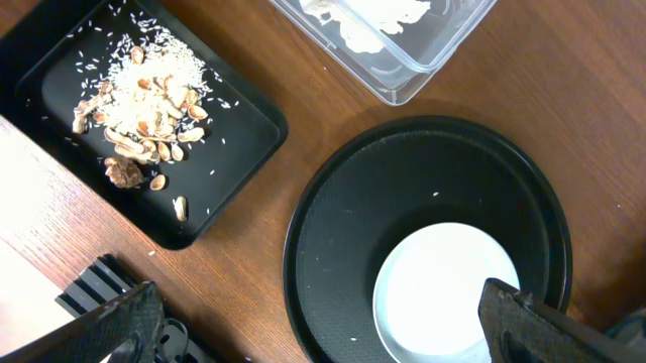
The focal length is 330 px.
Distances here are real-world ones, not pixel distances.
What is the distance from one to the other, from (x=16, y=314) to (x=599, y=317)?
0.708 metres

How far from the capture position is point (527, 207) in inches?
16.71

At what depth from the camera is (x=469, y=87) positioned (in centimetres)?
42.2

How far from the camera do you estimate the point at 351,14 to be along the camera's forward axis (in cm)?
32.6

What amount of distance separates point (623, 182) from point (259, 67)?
1.687 feet

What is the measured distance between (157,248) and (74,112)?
0.176 meters

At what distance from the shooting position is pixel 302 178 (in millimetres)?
390

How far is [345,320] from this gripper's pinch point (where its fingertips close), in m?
0.325

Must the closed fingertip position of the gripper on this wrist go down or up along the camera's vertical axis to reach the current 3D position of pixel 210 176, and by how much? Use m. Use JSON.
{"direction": "up", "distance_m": 0.040}

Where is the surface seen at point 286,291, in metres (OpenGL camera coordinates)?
(-0.043, -0.125, -0.373)

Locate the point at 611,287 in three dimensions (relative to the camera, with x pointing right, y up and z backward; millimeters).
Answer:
(393, -145, -444)

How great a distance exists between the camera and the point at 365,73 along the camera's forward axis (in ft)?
1.306

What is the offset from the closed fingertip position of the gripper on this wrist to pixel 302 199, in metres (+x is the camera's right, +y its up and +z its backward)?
(-0.024, 0.015, -0.281)

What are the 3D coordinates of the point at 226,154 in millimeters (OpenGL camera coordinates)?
(-112, 32, -376)

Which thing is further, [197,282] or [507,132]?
[507,132]

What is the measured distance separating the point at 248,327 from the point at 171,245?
0.130 meters

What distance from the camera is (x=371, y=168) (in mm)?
398

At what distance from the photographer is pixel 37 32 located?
333 millimetres

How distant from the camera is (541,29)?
43.8cm

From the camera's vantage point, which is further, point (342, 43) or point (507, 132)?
point (507, 132)

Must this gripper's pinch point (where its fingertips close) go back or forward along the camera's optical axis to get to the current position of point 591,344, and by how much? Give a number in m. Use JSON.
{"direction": "back", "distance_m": 0.036}

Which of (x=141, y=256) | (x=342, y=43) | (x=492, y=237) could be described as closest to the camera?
(x=141, y=256)

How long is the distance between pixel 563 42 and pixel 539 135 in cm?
13.4

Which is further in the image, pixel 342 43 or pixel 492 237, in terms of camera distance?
pixel 492 237

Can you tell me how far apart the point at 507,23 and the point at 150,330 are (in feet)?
1.691

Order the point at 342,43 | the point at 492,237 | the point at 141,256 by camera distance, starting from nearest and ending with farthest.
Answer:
the point at 141,256 < the point at 342,43 < the point at 492,237

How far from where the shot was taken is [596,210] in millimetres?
444
